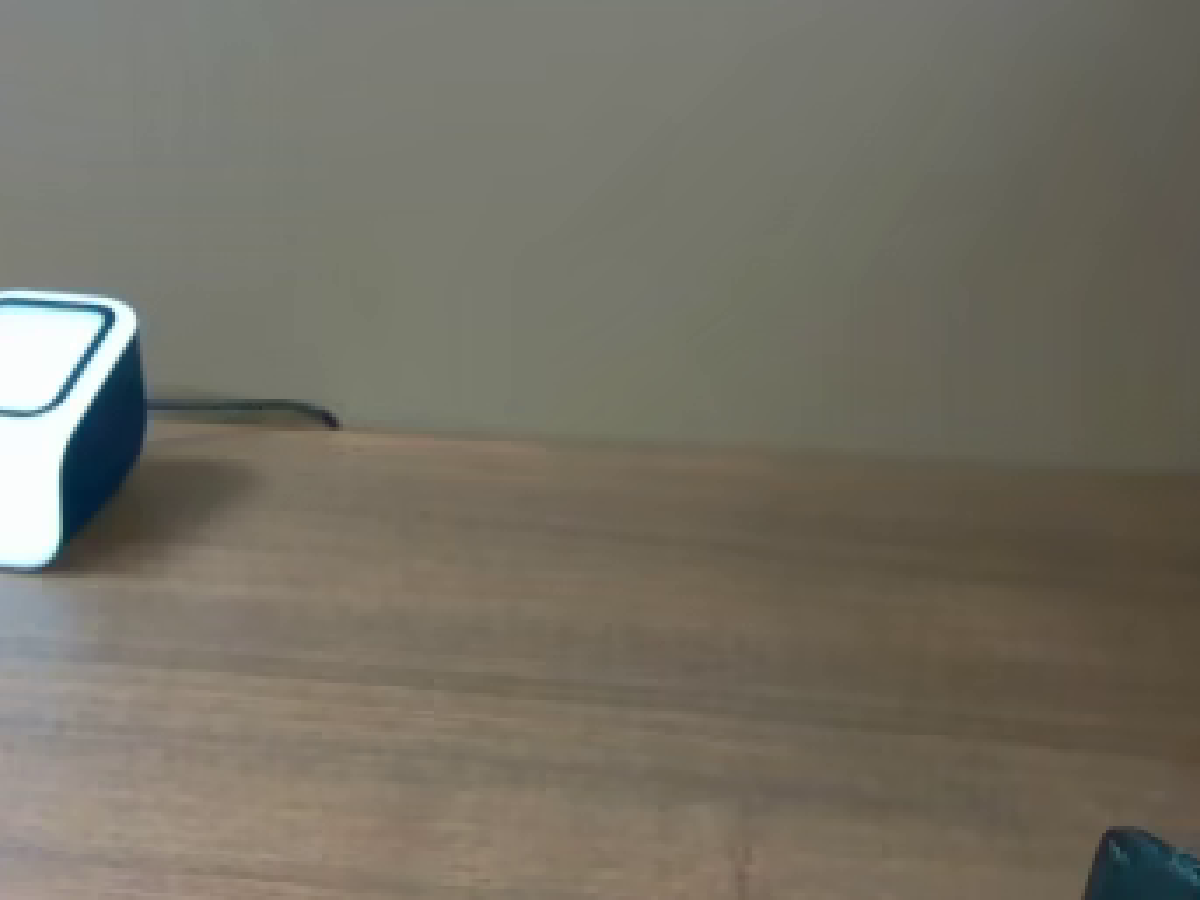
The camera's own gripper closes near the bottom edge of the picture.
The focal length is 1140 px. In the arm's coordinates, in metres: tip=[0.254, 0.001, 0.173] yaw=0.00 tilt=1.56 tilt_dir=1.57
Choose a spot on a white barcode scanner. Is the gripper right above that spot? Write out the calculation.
White barcode scanner: at (12, 421)
Going straight down, the gripper lands: below the picture
Error right in the picture ≈ -0.220 m
Error up in the picture ≈ 0.367 m
Picture right, in the arm's axes = (cos(yaw), sin(yaw)) = (cos(0.00), sin(0.00)) = (1.000, 0.000)
Picture up, in the arm's axes = (-sin(yaw), cos(yaw)) = (0.000, 1.000)
Move = error right × picture right + error up × picture up = -0.220 × (1.000, 0.000) + 0.367 × (0.000, 1.000) = (-0.220, 0.367) m
Target = tip + move = (0.254, 0.001) + (-0.220, 0.367) = (0.034, 0.368) m
Length of the move = √((-0.220)² + 0.367²) = 0.428 m
Lined up (within 0.02 m)? 0.428 ≥ 0.02, so no
